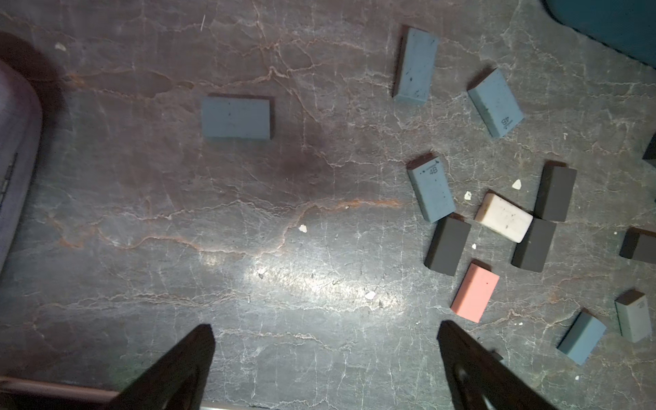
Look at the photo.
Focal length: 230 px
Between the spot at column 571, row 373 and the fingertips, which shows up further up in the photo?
the fingertips

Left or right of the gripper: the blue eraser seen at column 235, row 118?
left

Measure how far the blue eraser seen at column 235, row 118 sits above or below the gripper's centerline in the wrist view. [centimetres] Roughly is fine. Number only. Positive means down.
-7

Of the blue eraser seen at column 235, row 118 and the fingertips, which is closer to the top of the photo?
the blue eraser seen at column 235, row 118

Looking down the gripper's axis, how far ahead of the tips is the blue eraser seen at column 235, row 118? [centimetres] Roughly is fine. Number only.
10

